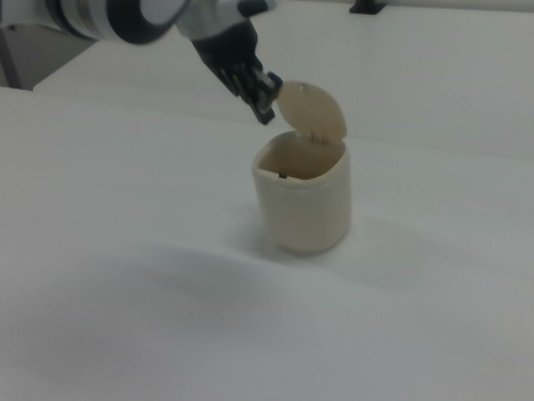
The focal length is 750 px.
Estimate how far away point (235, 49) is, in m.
0.864
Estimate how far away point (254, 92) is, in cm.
93.6
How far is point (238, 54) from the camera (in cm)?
86.9
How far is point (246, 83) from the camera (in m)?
0.917
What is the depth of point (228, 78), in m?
0.930
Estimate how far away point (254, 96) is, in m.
0.939
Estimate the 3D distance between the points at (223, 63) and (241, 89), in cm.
6.2
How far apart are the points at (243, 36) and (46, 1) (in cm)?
22.2
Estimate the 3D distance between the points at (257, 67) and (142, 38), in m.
0.191
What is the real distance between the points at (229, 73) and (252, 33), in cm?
7.1
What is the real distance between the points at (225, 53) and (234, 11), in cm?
6.0
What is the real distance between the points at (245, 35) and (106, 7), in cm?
19.9
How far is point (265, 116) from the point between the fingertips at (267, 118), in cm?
2.3
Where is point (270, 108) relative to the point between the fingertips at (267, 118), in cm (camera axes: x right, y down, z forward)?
0.3, -1.1, -2.5
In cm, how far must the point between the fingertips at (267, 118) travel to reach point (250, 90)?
7.0
